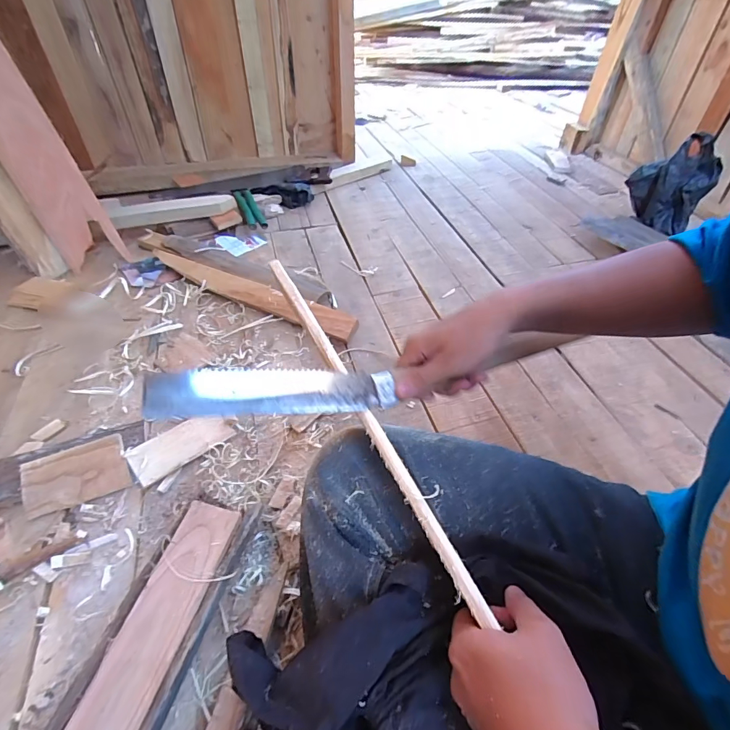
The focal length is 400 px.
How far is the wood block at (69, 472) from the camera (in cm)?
53.9
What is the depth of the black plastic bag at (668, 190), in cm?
101.2
